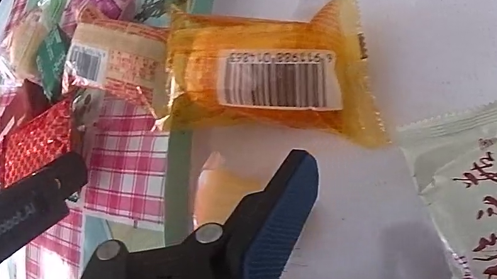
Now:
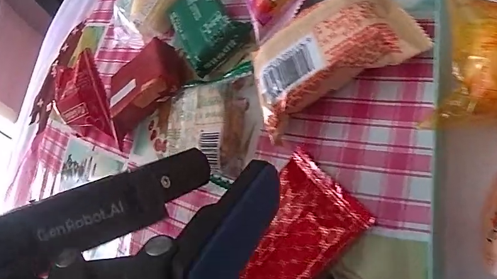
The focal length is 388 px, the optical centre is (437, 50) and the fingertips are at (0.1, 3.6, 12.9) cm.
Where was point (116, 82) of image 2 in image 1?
[2, 120]
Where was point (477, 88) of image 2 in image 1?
[171, 94]
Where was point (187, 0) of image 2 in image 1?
[46, 44]
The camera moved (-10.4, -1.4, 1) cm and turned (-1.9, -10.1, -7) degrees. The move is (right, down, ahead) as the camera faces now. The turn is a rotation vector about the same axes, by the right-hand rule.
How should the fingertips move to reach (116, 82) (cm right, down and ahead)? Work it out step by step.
Match in image 1: (2, 120)
Lens distortion: noticeable, but triangulation still works here
Corrected for the turn = (2, 120) rotated by (1.9, 10.1, 7) degrees = (129, 56)
Shift in y = 56 - 82 = -26 px
Pixels from centre = 56 - 50 = 6 px
Depth = (focal length * move down - pixels from centre * move ahead) / shift = (388 * (-1.4) - 6 * 1) / (-26) = (-543.2 - 6) / (-26) = -549.2 / (-26) = 21.1 cm
Right of the camera ~ -23.6 cm
Down from the camera ~ 2.3 cm
Offset = (right, down, depth) - fingertips = (-23.6, 2.3, 21.1) - (0.1, 3.6, 12.9) = (-23.7, -1.3, 8.2) cm
Would closing now pinch that exact spot? no
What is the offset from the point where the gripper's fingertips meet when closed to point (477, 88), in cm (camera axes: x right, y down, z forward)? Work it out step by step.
Match in image 1: (171, 94)
Lens distortion: too large to triangulate
Estimated depth ~ 14.7 cm
Right of the camera = (x - centre x) * depth / focal length = (477 - 437) * 14.7 / 388 = 1.5 cm
Down from the camera = (y - centre y) * depth / focal length = (88 - 50) * 14.7 / 388 = 1.4 cm
Offset = (right, down, depth) - fingertips = (1.5, 1.4, 14.7) - (0.1, 3.6, 12.9) = (1.4, -2.2, 1.8) cm
Would closing now pinch that exact spot? no
